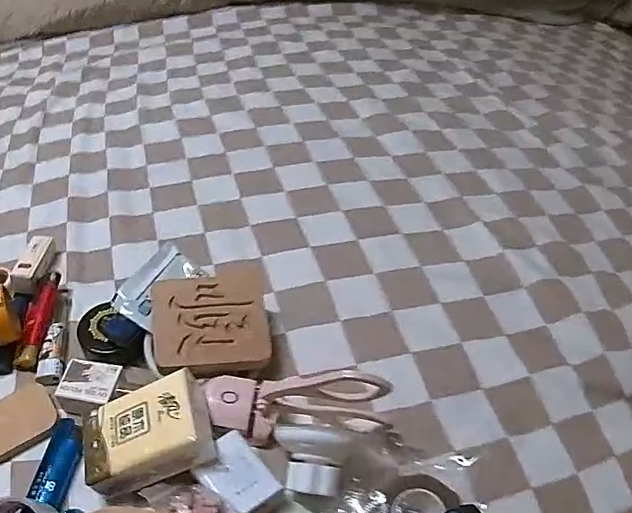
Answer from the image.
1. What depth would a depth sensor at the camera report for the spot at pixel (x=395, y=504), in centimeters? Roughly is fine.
24 cm
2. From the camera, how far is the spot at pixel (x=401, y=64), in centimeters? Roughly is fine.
65 cm
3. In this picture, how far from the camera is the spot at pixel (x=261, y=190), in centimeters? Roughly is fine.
45 cm
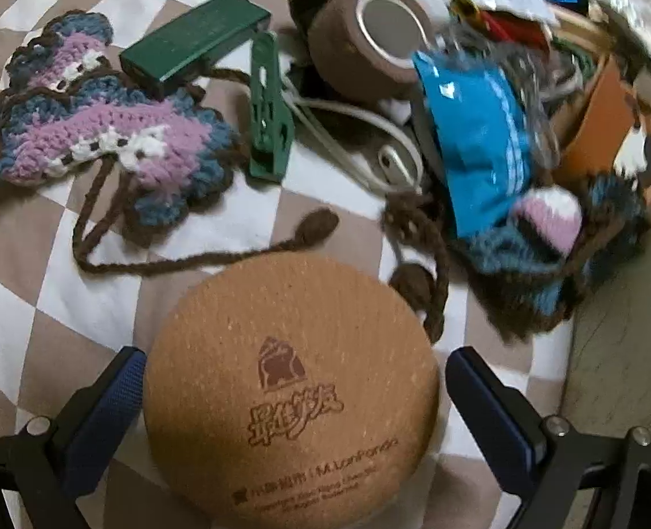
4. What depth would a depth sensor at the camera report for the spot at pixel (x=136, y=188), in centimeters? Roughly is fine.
11 cm
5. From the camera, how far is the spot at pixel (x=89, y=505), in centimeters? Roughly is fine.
8 cm
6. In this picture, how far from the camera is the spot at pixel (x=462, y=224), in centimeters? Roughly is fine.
13 cm
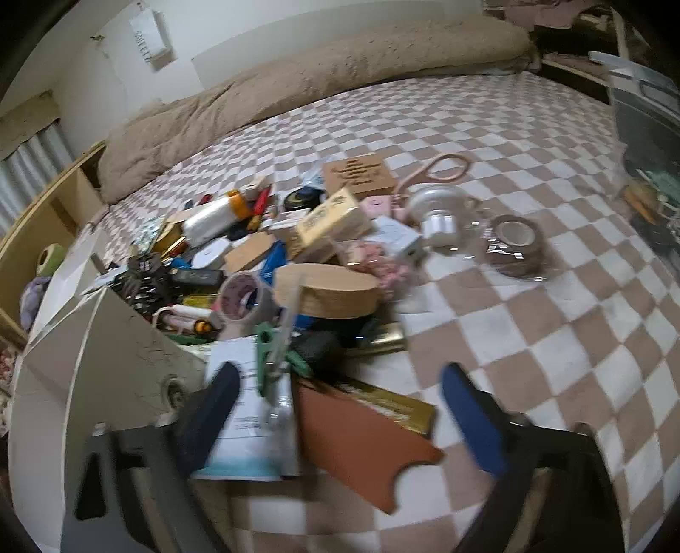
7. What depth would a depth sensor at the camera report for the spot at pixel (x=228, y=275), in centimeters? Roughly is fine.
25 cm
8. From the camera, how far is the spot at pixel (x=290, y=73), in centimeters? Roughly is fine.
62 cm
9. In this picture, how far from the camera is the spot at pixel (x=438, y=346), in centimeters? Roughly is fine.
15 cm
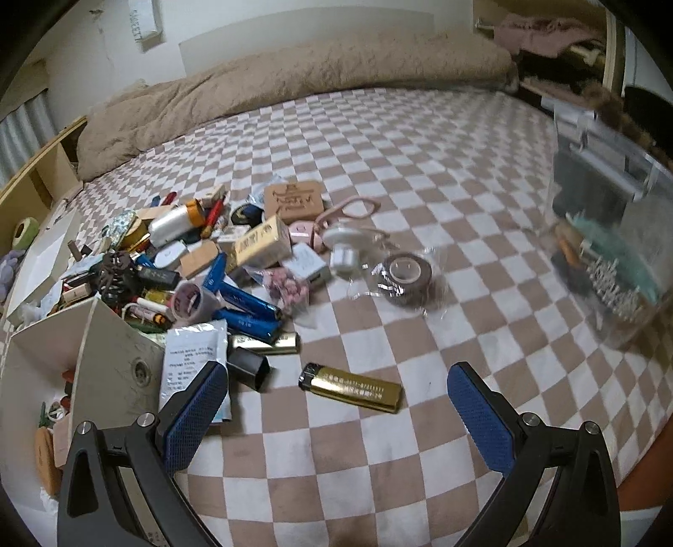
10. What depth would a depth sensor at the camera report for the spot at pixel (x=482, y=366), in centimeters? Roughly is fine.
18 cm
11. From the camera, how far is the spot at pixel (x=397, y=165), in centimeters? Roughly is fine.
36 cm
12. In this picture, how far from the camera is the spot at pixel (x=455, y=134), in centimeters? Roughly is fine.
43 cm
